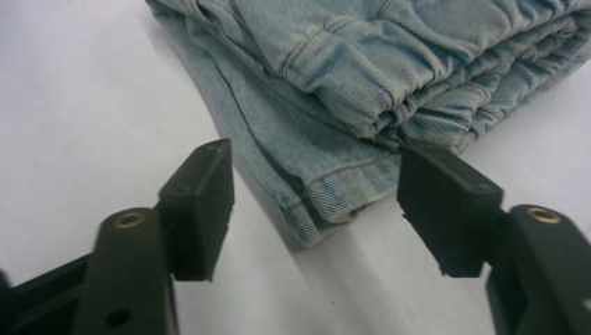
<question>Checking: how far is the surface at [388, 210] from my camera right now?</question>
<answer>14.5 centimetres.</answer>
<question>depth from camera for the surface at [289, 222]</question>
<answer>12.5 centimetres.</answer>
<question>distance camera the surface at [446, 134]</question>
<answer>12.7 centimetres.</answer>
